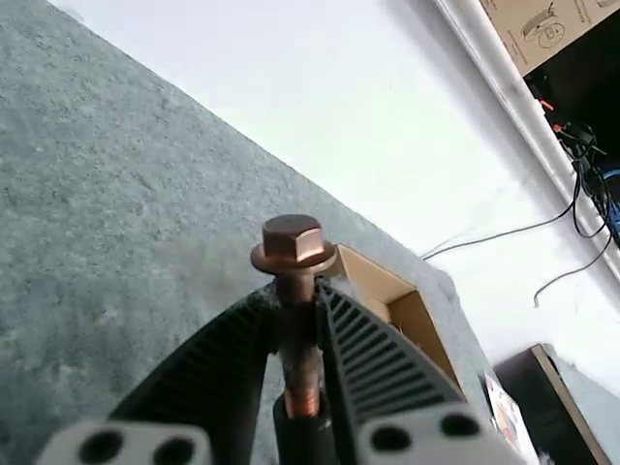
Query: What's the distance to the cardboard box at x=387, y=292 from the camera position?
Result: 481 millimeters
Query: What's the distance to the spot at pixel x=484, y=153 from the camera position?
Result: 579 millimeters
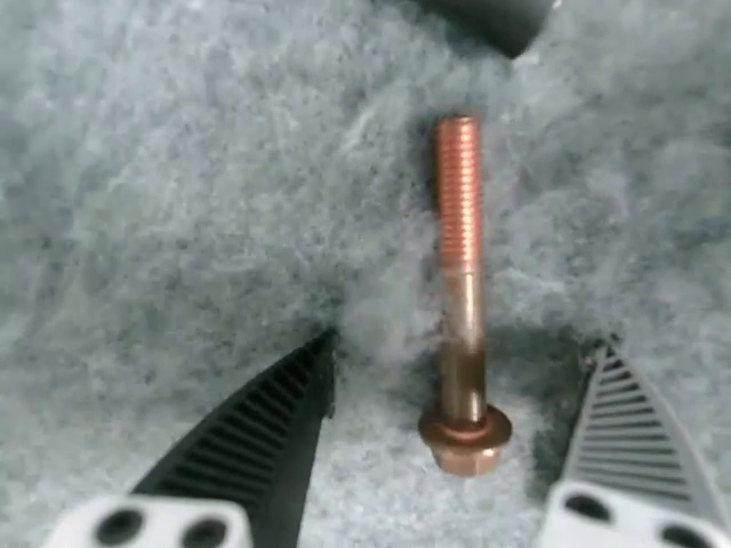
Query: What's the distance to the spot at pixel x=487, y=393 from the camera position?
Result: 117 millimeters
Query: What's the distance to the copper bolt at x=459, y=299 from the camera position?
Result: 103 millimeters
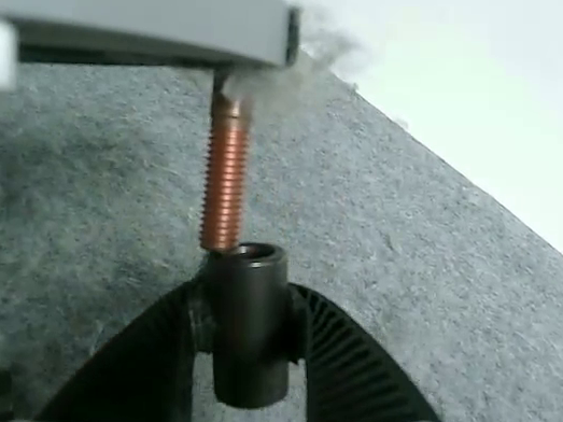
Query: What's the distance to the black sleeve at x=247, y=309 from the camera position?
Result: 106 millimeters
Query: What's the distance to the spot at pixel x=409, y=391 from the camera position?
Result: 88 millimeters
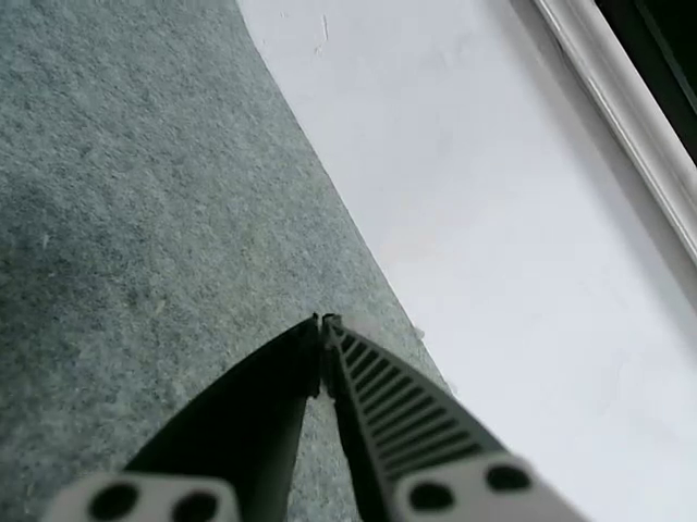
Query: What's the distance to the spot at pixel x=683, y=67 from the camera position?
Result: 368 millimeters
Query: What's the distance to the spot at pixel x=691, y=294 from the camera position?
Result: 396 millimeters
